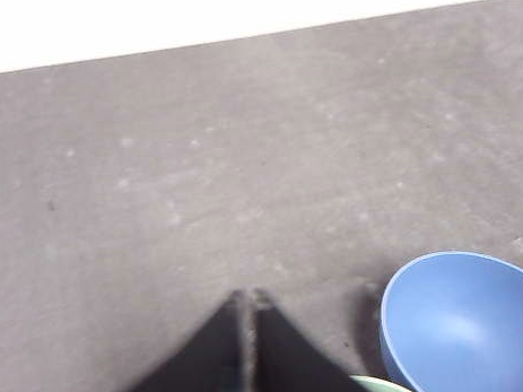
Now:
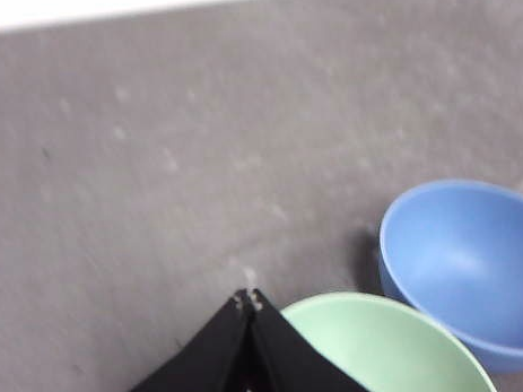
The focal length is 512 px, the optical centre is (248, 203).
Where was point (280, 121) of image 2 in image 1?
[282, 171]
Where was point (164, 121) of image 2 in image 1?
[167, 171]
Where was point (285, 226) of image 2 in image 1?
[286, 285]
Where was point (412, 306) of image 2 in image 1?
[412, 389]
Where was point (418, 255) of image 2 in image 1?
[417, 321]
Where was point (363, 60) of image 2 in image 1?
[363, 105]
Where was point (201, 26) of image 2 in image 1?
[204, 68]
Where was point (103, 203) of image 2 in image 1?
[107, 260]
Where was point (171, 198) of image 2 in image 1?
[174, 254]
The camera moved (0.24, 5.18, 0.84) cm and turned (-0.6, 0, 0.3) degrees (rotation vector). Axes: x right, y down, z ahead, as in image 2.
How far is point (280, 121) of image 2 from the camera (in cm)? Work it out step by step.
In image 1: (282, 171)
Lens distortion: small
With the camera's turn undone = (282, 171) rotated by (0.6, 0, -0.3) degrees = (282, 165)
Parallax in y = 165 - 121 = 44 px
Pixels from centre = 165 - 203 = -38 px
Depth = (focal length · move down - pixels from centre · move ahead) / parallax = (512 · 5.18 - (-38) · 0.84) / 44 = (2652.16 - (-31.92)) / 44 = 2684.08 / 44 = 61.0 cm
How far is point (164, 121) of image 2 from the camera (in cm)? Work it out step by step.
In image 1: (167, 171)
Lens distortion: small
With the camera's turn undone = (167, 171) rotated by (0.6, 0, -0.3) degrees = (167, 166)
Parallax in y = 166 - 121 = 45 px
Pixels from centre = 166 - 203 = -37 px
Depth = (focal length · move down - pixels from centre · move ahead) / parallax = (512 · 5.18 - (-37) · 0.84) / 45 = (2652.16 - (-31.08)) / 45 = 2683.24 / 45 = 59.6 cm
